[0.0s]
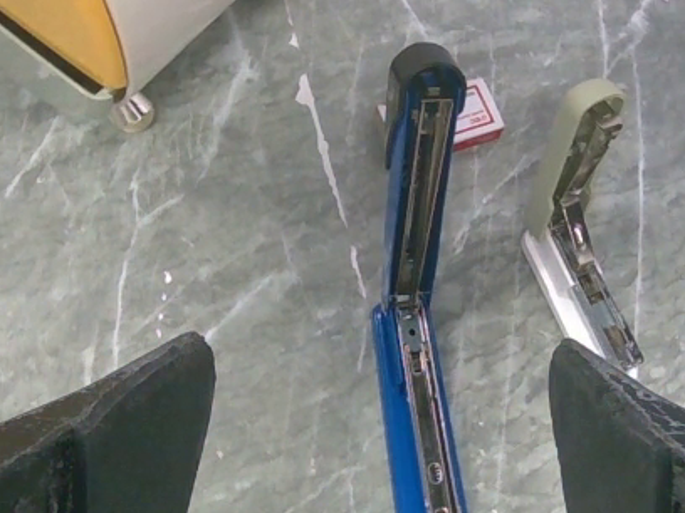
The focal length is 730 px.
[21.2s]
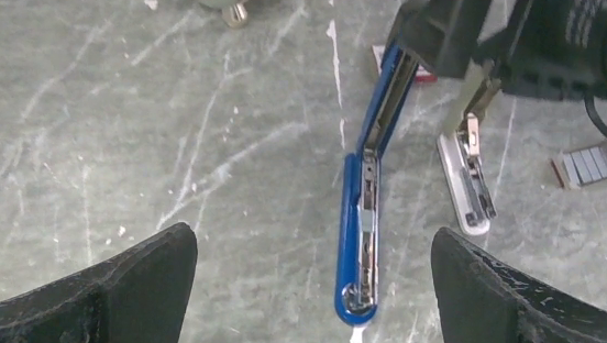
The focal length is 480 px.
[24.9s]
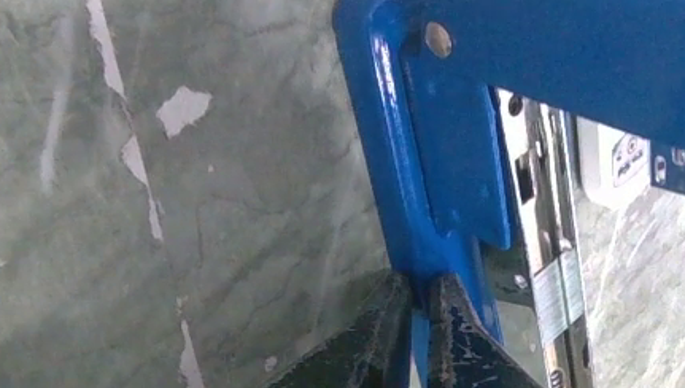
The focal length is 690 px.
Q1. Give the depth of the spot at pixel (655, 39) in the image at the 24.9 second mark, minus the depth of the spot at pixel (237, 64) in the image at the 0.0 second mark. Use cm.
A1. -36.0 cm

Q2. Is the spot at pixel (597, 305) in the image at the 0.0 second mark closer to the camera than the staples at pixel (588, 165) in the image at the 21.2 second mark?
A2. yes

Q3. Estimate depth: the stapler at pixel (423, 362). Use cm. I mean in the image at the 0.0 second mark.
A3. around 36.6 cm

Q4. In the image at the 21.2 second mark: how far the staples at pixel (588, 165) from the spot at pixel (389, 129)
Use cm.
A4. around 24.8 cm

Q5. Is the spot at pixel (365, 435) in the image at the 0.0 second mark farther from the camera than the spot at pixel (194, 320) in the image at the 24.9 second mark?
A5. yes

